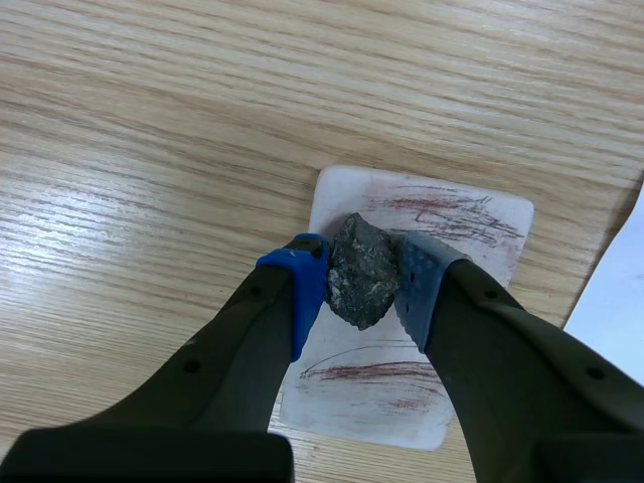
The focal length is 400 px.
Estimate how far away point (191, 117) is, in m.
0.12
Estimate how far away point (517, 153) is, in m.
0.12
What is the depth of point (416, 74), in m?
0.11
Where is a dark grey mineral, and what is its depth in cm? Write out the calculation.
Pixel: (363, 284)
Edge pixels: (331, 254), (393, 294)
Size in the image = √((393 − 331)² + (294 − 254)²) = 74 px
Actual size ≈ 2.4 cm
Depth = focal length × actual size ÷ size in the image = 400 × 2.4 ÷ 74 = 13.0 cm
